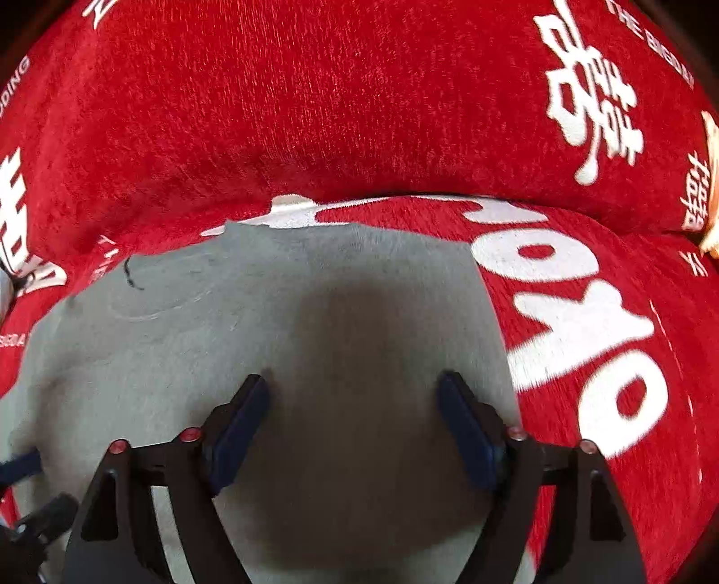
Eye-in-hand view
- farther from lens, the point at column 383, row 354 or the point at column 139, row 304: The point at column 139, row 304
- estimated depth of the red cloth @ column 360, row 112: 150 mm
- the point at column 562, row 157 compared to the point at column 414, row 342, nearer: The point at column 414, row 342
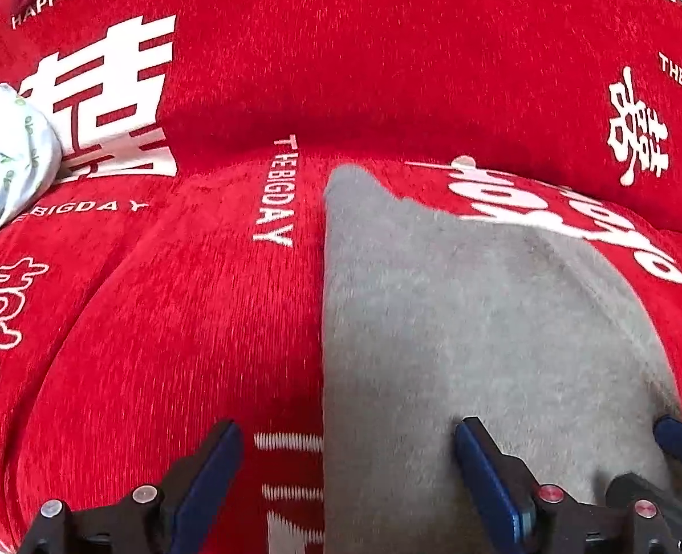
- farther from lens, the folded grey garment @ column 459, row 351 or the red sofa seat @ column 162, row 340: The red sofa seat
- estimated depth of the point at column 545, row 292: 172 mm
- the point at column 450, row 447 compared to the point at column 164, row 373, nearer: The point at column 450, row 447
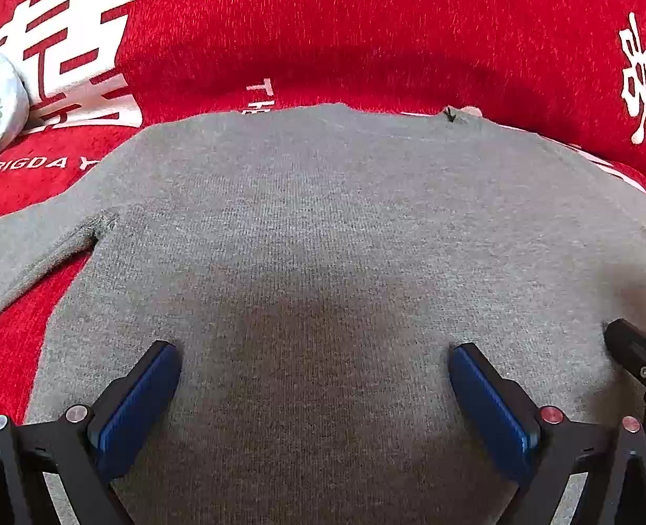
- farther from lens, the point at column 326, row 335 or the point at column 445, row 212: The point at column 445, row 212
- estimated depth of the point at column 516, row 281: 134 mm
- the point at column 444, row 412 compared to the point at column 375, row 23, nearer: The point at column 444, row 412
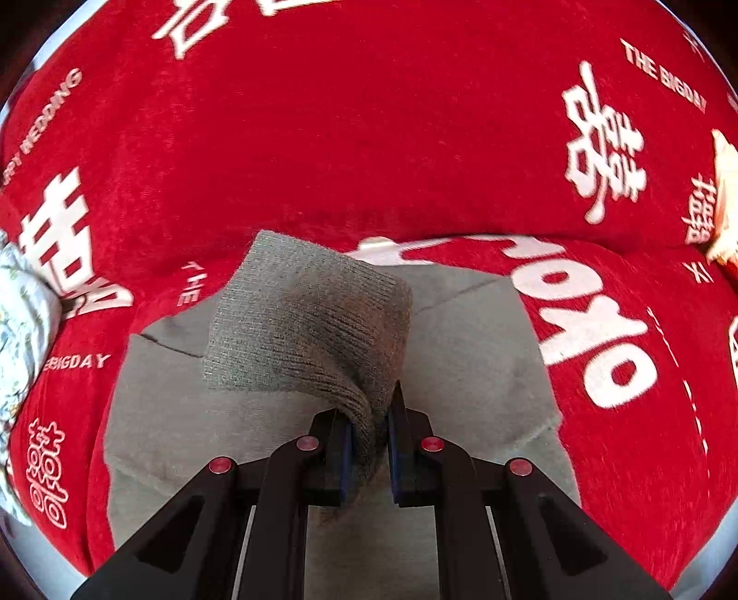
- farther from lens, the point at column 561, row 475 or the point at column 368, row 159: The point at column 368, row 159
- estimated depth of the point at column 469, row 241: 331 mm
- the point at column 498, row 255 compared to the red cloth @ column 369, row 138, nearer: The red cloth @ column 369, row 138
